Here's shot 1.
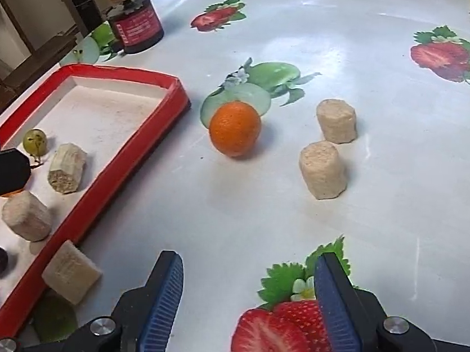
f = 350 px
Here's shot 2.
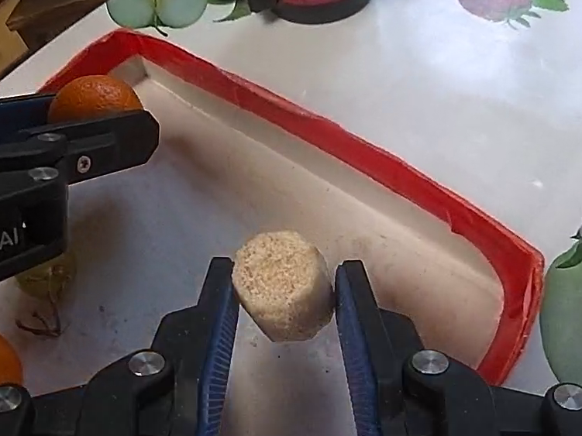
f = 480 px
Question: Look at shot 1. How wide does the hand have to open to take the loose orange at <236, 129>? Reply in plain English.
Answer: Around 3.2 cm across.

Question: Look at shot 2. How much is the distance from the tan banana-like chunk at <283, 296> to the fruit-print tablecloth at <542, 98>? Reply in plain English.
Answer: Approximately 14.1 cm.

